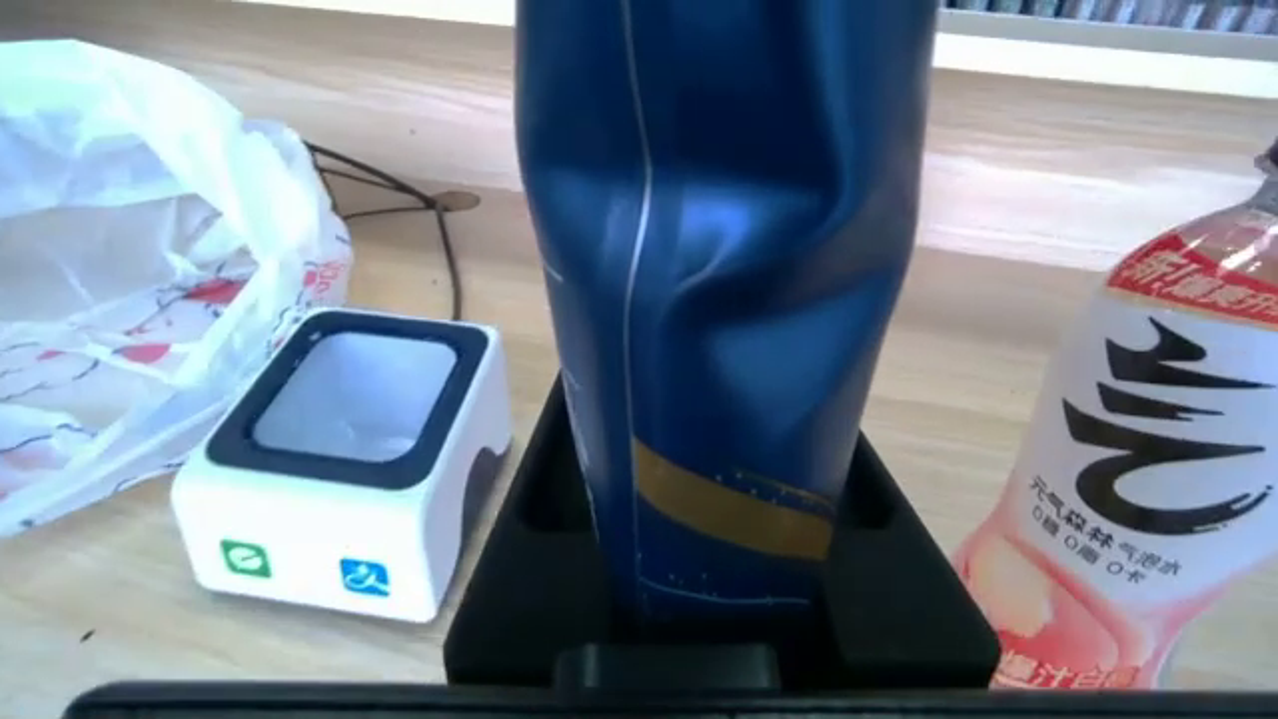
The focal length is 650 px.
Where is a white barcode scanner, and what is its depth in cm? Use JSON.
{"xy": [330, 488], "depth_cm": 22.6}
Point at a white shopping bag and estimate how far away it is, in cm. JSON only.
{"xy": [174, 240], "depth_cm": 47.0}
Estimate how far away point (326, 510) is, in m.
0.221
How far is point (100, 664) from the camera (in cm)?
23.4
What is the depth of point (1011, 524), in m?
0.193
